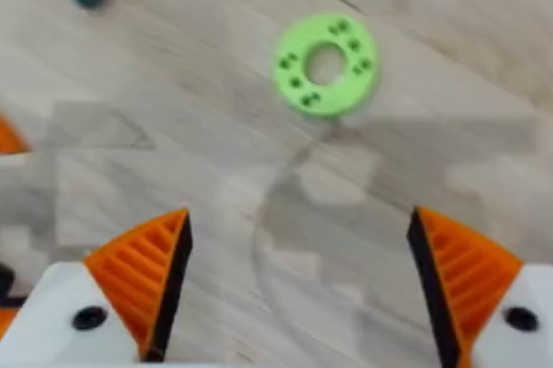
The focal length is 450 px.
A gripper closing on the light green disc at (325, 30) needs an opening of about 8.7 cm.
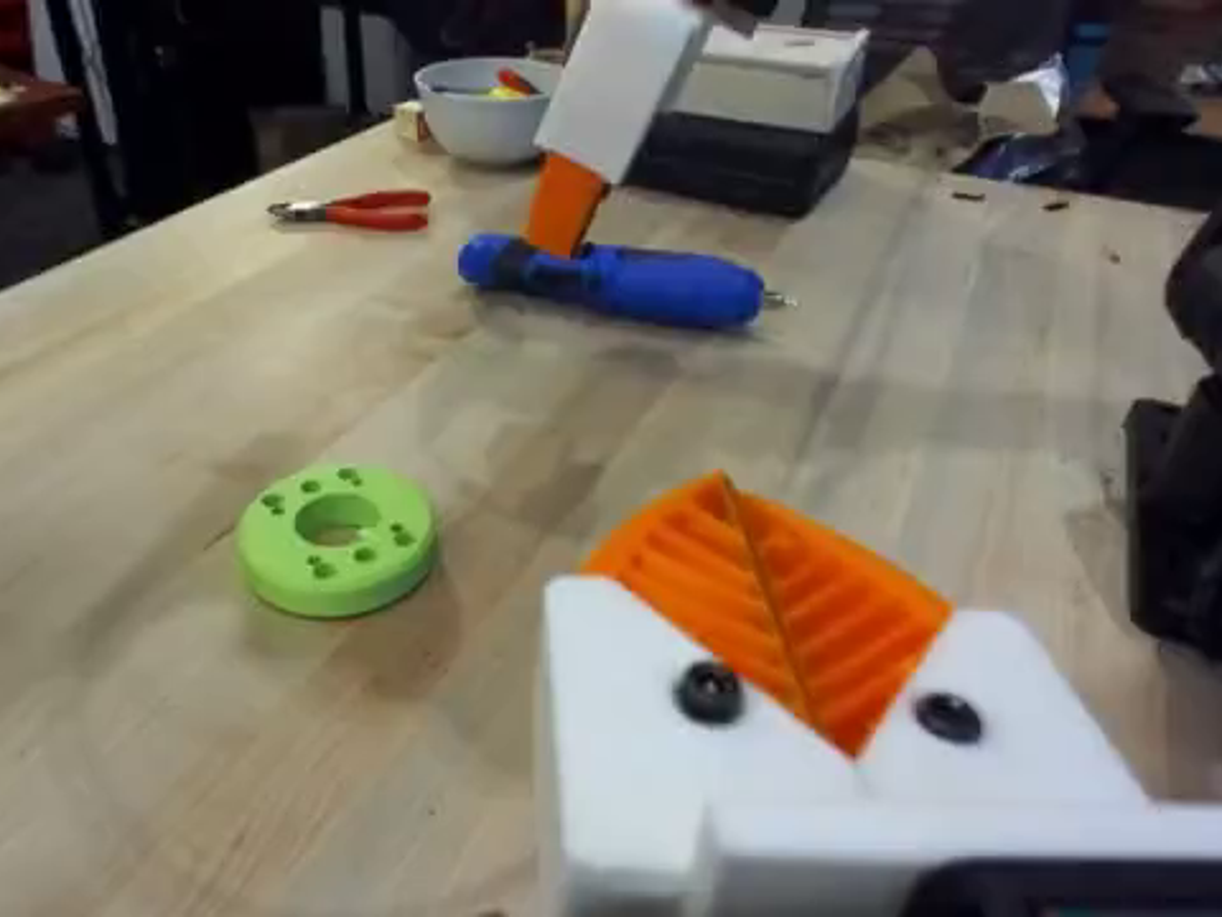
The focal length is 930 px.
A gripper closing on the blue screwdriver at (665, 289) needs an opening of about 4.3 cm.
